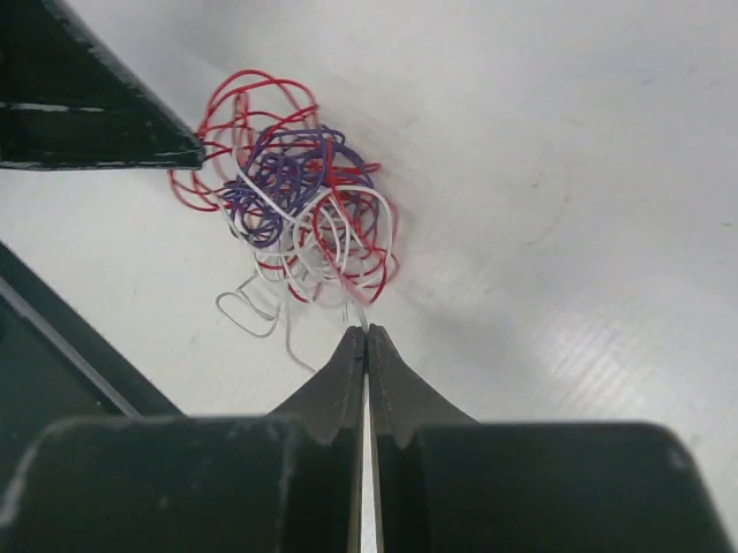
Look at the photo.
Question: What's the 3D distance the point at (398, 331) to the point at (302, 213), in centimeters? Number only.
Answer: 8.2

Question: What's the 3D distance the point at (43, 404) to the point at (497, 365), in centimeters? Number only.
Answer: 31.4

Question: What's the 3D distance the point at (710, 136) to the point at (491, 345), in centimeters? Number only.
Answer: 14.1

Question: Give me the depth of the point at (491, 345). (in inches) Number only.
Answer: 9.2

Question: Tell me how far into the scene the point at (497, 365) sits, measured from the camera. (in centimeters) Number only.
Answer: 23.2

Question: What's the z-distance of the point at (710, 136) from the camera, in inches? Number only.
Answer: 8.2

